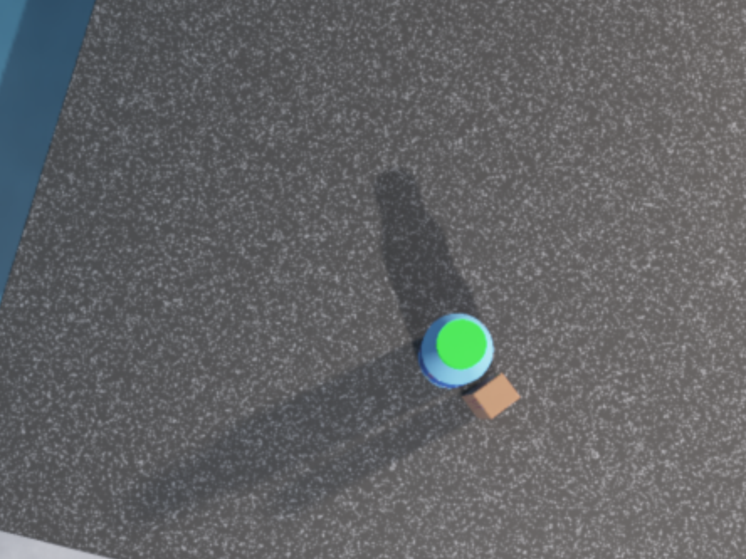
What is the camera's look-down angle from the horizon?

80 degrees.

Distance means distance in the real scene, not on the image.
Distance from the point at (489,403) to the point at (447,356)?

53 millimetres.

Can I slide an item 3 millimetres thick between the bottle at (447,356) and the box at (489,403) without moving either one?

Yes.

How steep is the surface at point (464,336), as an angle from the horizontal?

0 degrees.

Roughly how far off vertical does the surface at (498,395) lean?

90 degrees.

